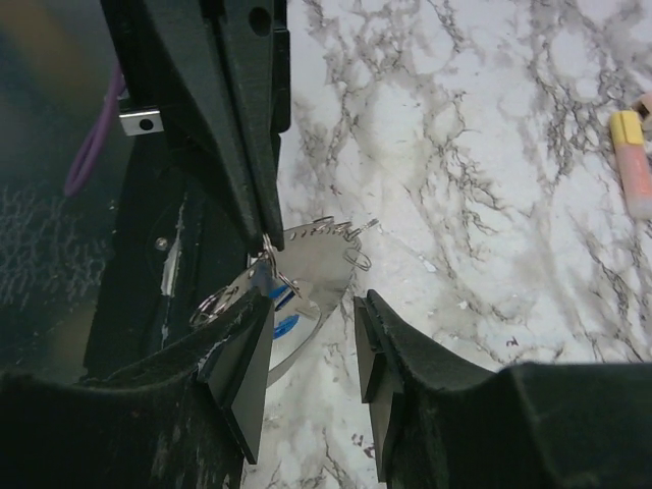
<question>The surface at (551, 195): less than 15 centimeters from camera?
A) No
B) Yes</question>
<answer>A</answer>
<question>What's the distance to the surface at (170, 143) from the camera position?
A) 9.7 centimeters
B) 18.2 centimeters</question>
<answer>B</answer>
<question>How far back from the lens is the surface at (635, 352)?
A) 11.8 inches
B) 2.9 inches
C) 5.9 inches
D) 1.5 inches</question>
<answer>A</answer>
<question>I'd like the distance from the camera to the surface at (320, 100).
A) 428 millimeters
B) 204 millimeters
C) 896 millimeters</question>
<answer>A</answer>
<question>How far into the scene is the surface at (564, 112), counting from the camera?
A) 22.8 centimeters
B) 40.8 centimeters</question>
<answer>B</answer>
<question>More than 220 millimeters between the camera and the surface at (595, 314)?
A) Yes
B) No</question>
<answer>A</answer>
